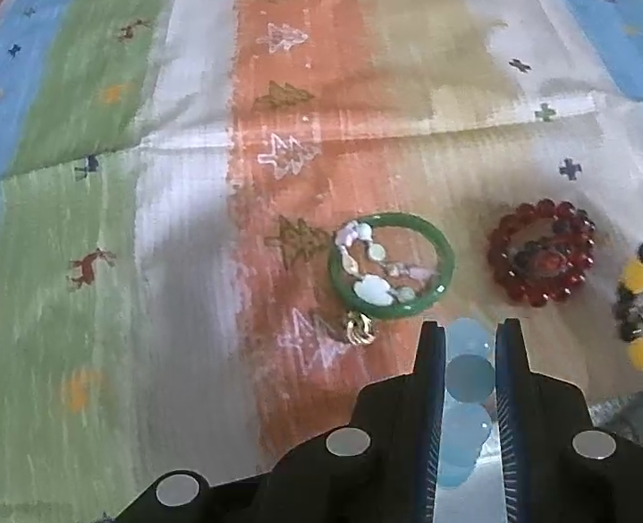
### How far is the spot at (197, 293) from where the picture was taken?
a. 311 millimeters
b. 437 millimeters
a

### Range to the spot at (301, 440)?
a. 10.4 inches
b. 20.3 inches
a

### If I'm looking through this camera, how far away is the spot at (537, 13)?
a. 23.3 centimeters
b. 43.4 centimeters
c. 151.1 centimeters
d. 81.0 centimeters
b

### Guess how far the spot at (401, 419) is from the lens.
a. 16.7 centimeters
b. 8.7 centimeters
b

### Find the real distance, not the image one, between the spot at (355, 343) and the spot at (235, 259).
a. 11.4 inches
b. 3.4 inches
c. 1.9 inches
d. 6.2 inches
b

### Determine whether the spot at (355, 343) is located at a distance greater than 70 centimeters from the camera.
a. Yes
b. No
b

